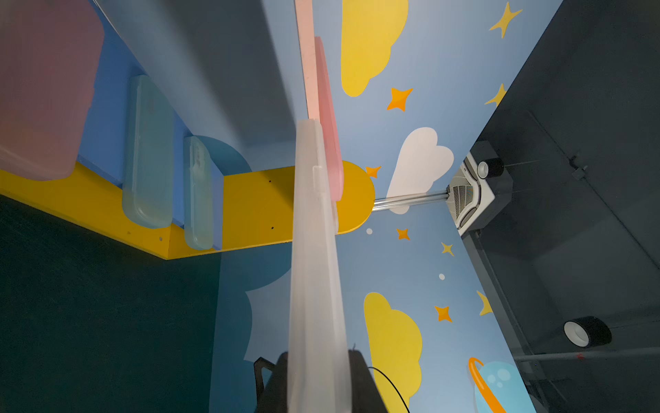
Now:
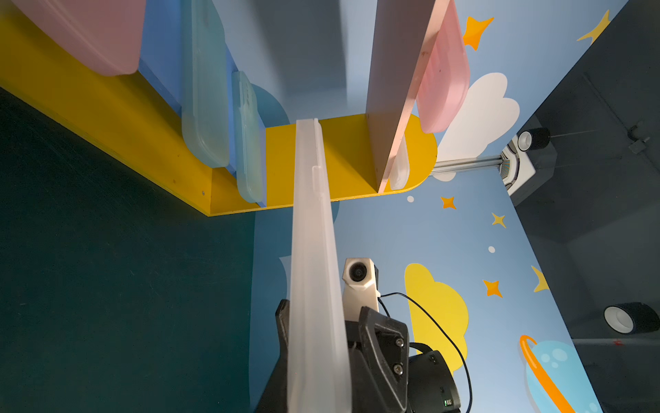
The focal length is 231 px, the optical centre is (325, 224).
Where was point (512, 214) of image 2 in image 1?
[459, 243]
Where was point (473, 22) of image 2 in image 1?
[396, 91]
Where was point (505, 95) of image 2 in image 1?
[438, 144]
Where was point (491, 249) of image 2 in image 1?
[441, 276]
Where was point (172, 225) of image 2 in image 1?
[124, 274]
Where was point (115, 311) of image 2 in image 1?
[57, 363]
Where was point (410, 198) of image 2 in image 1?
[370, 231]
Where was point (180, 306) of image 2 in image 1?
[129, 351]
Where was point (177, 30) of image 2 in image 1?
[123, 121]
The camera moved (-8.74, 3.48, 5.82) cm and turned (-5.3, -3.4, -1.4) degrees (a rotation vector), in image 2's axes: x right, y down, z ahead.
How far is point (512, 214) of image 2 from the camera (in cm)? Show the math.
Same point in image 1: (459, 243)
Lens distortion: small
Without the rotation = (459, 243) rotated by (5.3, 3.4, 1.4) degrees = (477, 225)
Disparity in x = 477 - 512 = -35 px
Pixels from centre = 477 - 325 = 152 px
Depth = (focal length × move right - pixels from centre × move ahead) / disparity = (231 × (-8.74) - 152 × 5.82) / (-35) = (-2018.94 - 884.64) / (-35) = -2903.58 / (-35) = 83.0 cm
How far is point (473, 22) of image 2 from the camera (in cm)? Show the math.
Same point in image 1: (396, 91)
Lens distortion: small, but non-square pixels can throw off triangulation
Depth by eye ≈ 47.9 cm
